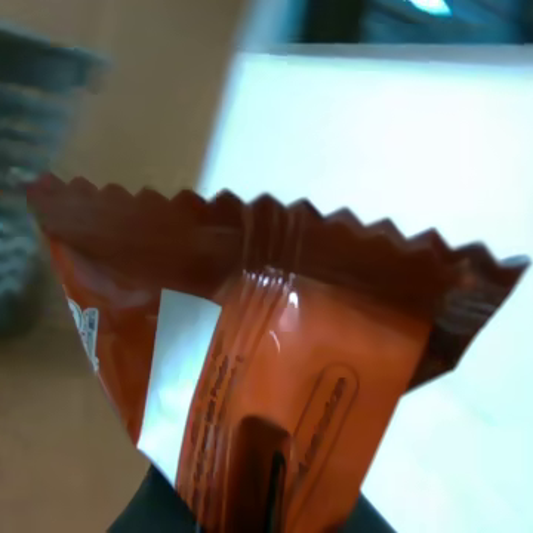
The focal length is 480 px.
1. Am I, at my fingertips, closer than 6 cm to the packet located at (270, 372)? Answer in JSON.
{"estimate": true}
